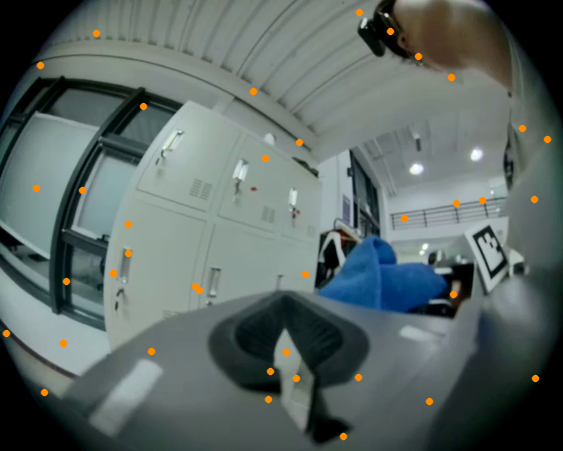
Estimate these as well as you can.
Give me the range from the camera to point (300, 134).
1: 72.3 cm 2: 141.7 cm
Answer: 2
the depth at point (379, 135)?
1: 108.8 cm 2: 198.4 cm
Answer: 1
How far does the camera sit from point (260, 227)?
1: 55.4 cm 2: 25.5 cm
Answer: 1
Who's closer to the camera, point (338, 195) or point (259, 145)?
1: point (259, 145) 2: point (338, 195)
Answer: 1
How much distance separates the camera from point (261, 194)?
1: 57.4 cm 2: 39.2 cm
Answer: 1
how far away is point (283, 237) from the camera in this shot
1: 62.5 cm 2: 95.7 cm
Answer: 1
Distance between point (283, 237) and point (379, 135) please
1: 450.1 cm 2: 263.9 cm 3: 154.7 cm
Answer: 3
